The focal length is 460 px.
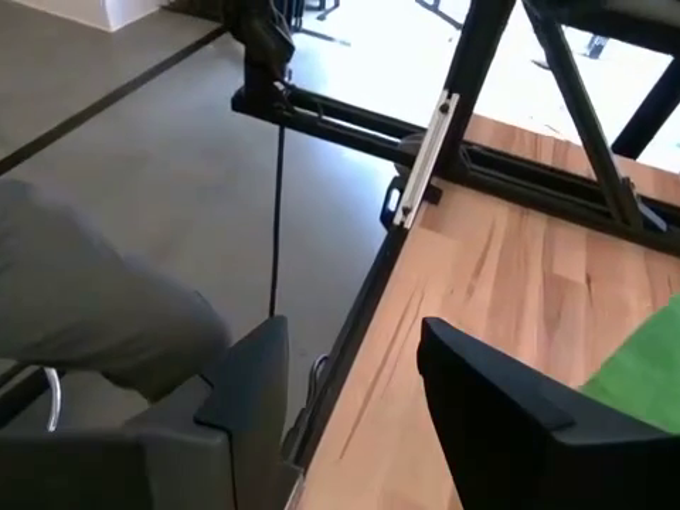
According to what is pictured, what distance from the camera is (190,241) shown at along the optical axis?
1463 millimetres

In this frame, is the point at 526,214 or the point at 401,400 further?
the point at 526,214

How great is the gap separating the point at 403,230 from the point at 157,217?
1.23 metres

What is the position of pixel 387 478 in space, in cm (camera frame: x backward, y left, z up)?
(-32.2, -3.3, -15.7)

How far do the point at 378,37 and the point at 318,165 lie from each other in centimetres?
135.2

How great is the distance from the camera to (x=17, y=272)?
1.560ft

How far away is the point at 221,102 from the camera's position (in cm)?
204.4

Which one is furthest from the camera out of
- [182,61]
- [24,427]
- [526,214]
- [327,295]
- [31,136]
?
[182,61]

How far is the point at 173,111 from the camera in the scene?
1.95m

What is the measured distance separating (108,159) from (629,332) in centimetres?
174.0

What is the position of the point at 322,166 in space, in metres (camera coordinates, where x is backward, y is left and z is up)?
(-1.817, 0.073, 0.351)

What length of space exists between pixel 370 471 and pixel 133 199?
1482 mm

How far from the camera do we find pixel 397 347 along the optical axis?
0.40 m

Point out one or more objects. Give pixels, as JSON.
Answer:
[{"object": "green strip", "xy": [676, 353]}]

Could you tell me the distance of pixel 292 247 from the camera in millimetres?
1500

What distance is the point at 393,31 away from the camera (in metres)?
2.82

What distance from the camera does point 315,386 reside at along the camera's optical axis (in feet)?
1.19

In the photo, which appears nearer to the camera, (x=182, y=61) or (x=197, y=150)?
(x=197, y=150)
